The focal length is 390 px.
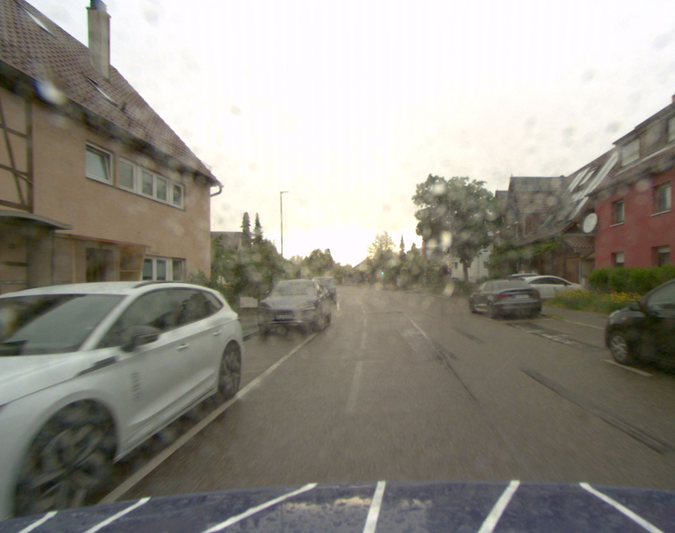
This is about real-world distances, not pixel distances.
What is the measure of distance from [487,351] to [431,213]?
2583 cm

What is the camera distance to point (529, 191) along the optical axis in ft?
103

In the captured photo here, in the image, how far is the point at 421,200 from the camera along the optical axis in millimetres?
32558

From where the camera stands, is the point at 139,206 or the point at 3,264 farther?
the point at 139,206

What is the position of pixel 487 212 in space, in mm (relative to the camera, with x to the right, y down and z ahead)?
(13593, -4751, 34124)

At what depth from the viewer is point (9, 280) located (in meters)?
8.98

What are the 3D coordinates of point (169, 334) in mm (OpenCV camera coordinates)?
(-1739, 736, 4407)

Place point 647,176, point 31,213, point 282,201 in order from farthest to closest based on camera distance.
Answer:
point 282,201, point 647,176, point 31,213

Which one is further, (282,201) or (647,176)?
(282,201)

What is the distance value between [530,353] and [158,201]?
1240cm

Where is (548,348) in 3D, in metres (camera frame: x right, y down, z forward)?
(4.80, 1.86, 8.33)

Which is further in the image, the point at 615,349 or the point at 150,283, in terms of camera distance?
the point at 150,283

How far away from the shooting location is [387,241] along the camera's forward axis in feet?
246

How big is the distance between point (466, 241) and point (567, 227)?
481 inches

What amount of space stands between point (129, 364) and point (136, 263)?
9.52m

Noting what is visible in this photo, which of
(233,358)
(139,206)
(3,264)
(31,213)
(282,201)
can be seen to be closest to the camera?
(233,358)

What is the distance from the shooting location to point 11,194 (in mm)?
9118

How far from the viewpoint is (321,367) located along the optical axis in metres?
7.74

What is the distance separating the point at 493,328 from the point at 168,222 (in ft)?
37.9

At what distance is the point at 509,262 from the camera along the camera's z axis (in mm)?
34687

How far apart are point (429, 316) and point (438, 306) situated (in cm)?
537

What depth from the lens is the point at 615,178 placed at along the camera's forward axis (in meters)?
17.6

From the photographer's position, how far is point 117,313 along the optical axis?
12.4 ft
